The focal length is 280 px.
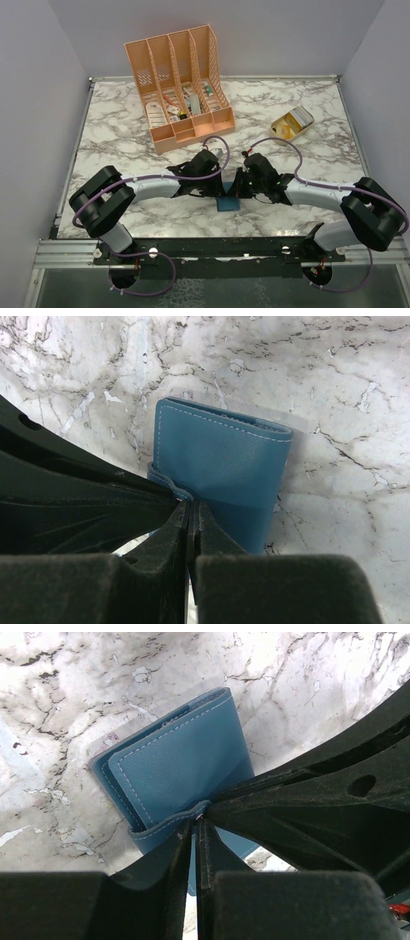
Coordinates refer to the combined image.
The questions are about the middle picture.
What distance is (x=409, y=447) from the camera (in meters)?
0.10

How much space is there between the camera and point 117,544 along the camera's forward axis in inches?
5.55

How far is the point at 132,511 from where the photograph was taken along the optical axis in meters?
0.13

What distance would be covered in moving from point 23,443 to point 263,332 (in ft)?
0.36

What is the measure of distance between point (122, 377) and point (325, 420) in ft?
0.41

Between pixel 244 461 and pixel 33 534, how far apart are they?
0.10 m

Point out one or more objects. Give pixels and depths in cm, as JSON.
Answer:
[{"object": "card holder", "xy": [227, 460], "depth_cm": 13.5}]

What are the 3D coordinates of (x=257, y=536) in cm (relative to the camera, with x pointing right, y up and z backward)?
(2.7, -3.4, -14.0)

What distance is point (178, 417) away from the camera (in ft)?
0.47

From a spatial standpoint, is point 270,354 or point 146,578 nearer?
point 146,578

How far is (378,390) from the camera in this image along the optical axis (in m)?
0.11

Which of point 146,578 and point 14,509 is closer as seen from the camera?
point 146,578

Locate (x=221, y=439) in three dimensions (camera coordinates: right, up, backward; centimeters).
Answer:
(0.8, 1.5, -13.3)

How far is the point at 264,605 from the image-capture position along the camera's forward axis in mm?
30

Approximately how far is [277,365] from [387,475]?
0.07m

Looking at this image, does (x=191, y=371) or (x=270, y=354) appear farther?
(x=191, y=371)

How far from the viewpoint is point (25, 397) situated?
0.836 ft

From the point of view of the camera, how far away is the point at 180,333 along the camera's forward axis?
0.477 ft
